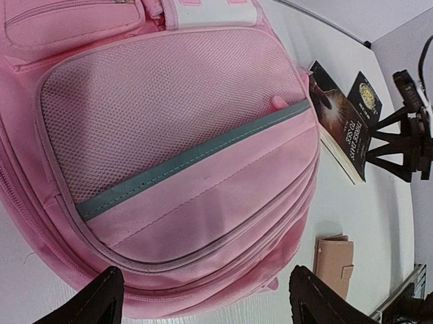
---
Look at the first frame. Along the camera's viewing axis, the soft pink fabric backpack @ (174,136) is one hundred forty-four millimetres out.
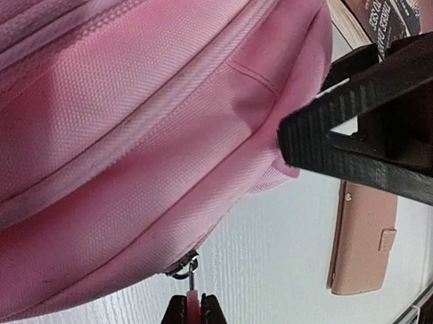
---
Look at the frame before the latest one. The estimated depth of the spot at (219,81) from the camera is one hundred sixty-eight millimetres.
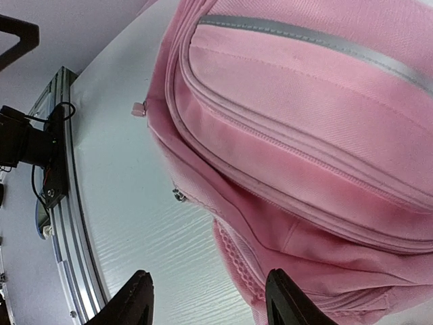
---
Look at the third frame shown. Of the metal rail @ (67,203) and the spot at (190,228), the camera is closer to the spot at (190,228).
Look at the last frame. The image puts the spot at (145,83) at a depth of three hundred two millimetres.
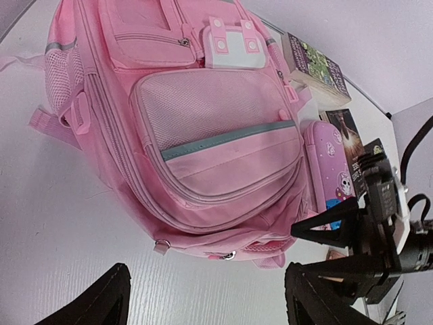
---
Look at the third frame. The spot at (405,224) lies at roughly ninety-one millimetres from the camera.
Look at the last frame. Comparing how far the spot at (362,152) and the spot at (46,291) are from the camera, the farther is the spot at (362,152).
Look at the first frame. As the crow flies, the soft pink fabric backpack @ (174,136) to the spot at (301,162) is one hundred ten millimetres.
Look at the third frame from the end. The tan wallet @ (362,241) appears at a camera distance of two hundred fifty millimetres.
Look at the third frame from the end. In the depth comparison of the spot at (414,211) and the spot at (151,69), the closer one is the spot at (151,69).
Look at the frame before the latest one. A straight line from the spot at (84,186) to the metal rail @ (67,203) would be forty-three millimetres long.
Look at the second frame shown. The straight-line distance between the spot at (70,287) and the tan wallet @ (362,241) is two hundred forty-six millimetres.
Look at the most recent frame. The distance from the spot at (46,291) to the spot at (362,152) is six hundred eighty millimetres.
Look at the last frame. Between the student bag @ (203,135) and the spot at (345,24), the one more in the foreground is the student bag @ (203,135).
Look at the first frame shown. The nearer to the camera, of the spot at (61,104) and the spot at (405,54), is the spot at (61,104).
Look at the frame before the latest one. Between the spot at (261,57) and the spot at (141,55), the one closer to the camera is the spot at (261,57).
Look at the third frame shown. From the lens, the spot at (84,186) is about three hundred sixteen millimetres away.
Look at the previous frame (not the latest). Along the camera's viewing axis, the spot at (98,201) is two hundred ninety-four millimetres out.
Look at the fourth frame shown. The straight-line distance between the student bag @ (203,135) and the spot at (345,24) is five hundred twenty-seven millimetres.
